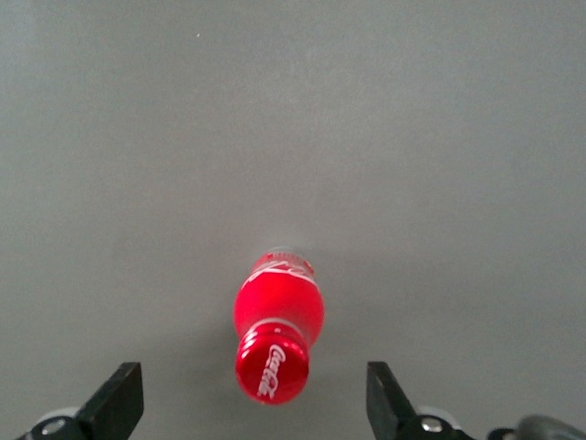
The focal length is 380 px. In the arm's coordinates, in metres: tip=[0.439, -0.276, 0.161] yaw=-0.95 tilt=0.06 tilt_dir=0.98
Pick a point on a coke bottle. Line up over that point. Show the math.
Coke bottle: pixel (278, 317)
Spot straight below the gripper: (250, 368)
Error right in the picture ≈ 0.012 m
Error up in the picture ≈ 0.023 m
Picture right, in the arm's axes = (cos(yaw), sin(yaw)) = (cos(-0.95), sin(-0.95)) = (0.582, -0.813)
Picture up, in the arm's axes = (-sin(yaw), cos(yaw)) = (0.813, 0.582)
Move = error right × picture right + error up × picture up = 0.012 × (0.582, -0.813) + 0.023 × (0.813, 0.582) = (0.026, 0.004) m
New position = tip + move = (0.439, -0.276) + (0.026, 0.004) = (0.465, -0.272) m
Length of the move = √(0.026² + 0.004²) = 0.026 m
Already lined up (within 0.02 m)? 0.026 ≥ 0.02, so no
